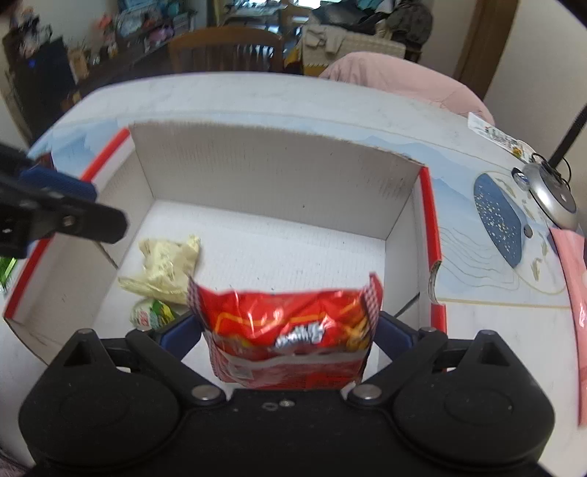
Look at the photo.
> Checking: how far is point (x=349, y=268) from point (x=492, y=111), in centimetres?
102.6 centimetres.
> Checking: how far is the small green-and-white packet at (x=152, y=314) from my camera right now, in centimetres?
20.6 centimetres.
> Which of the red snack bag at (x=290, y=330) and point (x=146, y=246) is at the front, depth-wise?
The red snack bag at (x=290, y=330).
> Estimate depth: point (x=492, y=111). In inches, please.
28.8 inches.
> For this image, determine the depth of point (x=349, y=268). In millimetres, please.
263 millimetres.
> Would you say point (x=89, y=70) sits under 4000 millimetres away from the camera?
Yes.
